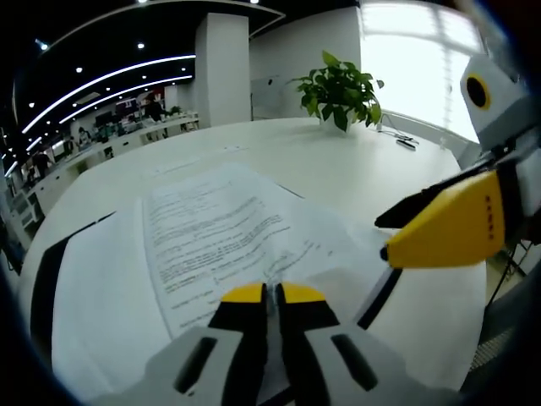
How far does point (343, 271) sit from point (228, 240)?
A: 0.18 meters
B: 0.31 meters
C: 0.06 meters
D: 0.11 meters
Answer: D: 0.11 meters
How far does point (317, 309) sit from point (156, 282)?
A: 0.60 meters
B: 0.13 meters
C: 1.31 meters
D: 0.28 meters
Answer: B: 0.13 meters
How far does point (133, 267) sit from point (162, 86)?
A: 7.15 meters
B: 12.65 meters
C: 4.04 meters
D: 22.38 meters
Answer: A: 7.15 meters
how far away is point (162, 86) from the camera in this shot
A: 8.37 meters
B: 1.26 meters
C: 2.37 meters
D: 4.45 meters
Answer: D: 4.45 meters
